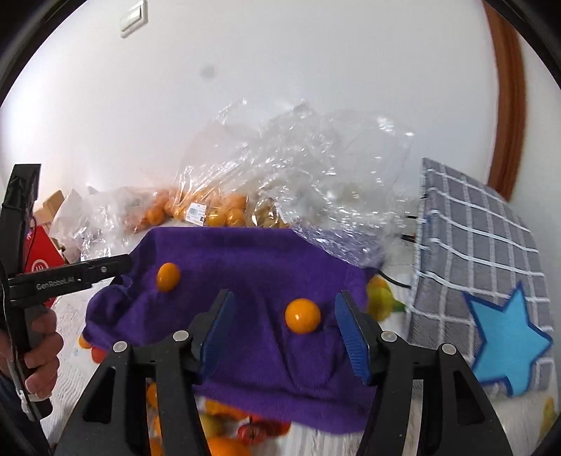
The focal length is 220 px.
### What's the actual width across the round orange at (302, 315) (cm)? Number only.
3.4

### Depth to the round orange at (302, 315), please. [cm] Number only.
18.9

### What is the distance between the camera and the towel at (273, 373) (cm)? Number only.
16.9

